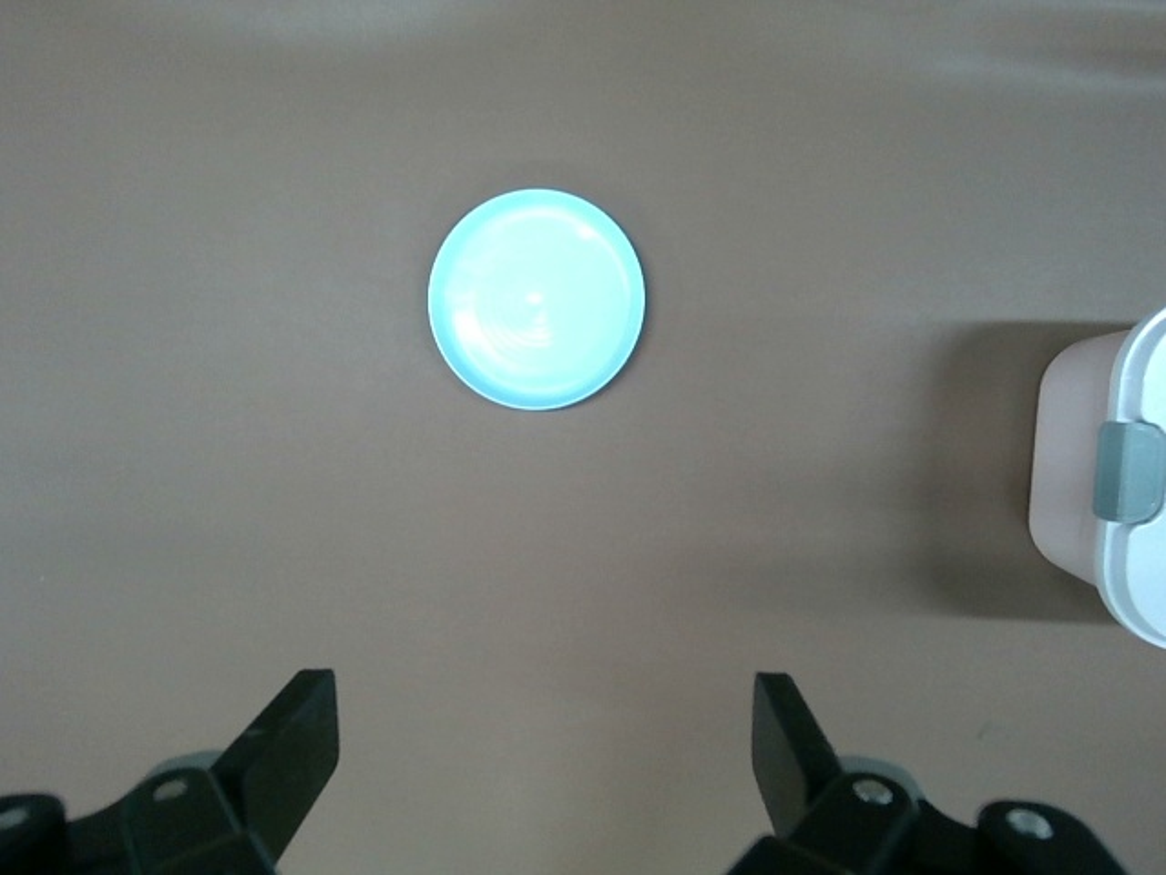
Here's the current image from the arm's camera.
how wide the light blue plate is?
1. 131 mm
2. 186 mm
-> 2
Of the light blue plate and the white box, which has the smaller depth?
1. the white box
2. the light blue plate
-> 1
